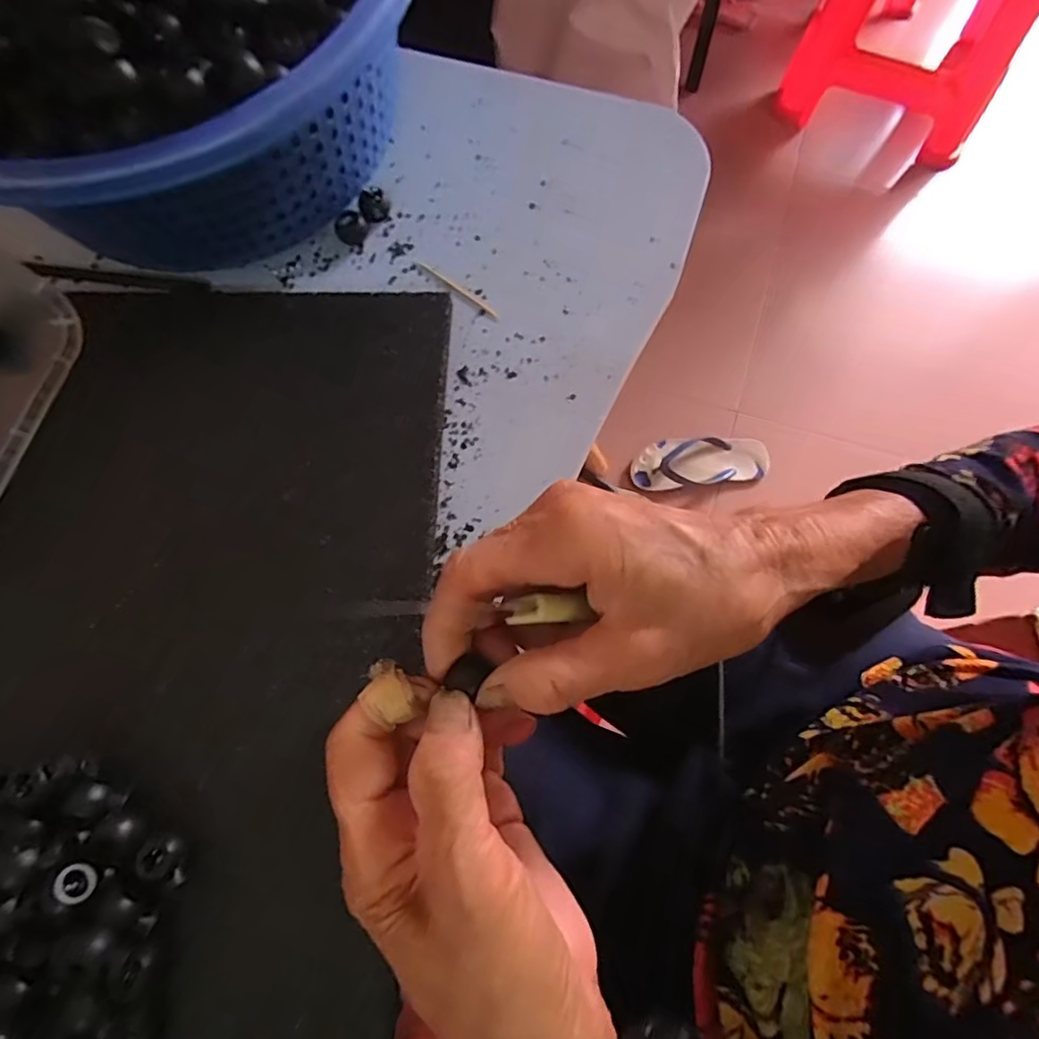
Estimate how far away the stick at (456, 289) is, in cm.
32.4
